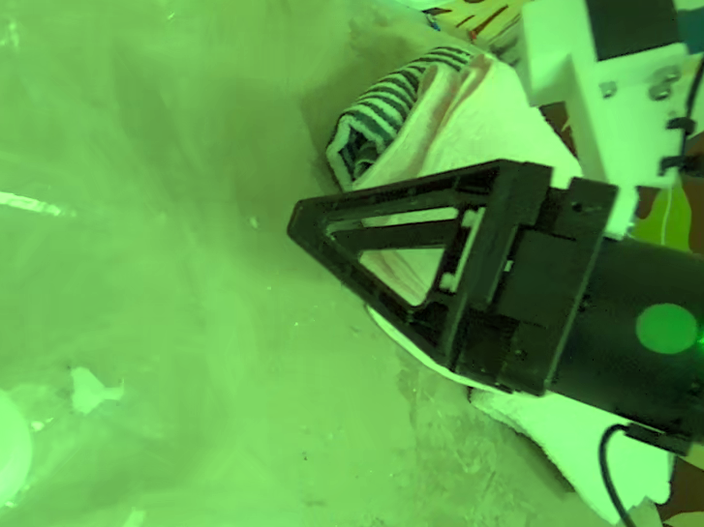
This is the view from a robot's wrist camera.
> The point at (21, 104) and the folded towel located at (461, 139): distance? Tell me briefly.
Around 305 millimetres, point to point.
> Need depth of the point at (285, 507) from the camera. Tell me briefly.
354 millimetres.
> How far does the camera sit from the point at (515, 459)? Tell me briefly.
Approximately 538 millimetres.
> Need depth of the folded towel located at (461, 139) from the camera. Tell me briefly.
Somewhere near 506 millimetres.
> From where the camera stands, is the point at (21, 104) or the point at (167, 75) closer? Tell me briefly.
The point at (21, 104) is nearer the lens.
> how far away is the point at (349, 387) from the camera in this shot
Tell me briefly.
Its depth is about 428 millimetres.
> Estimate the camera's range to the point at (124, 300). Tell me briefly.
The camera is 321 millimetres from the point at (124, 300).
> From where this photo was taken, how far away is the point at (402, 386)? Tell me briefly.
The camera is 469 millimetres from the point at (402, 386).
